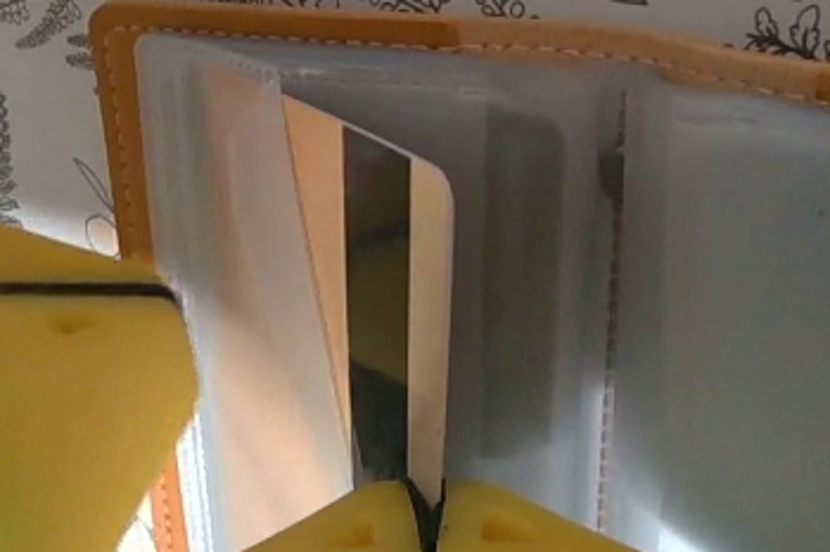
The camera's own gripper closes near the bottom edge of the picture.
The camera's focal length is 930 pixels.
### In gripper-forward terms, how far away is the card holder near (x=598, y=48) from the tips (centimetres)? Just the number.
2.7

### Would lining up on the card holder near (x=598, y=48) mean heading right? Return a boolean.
True

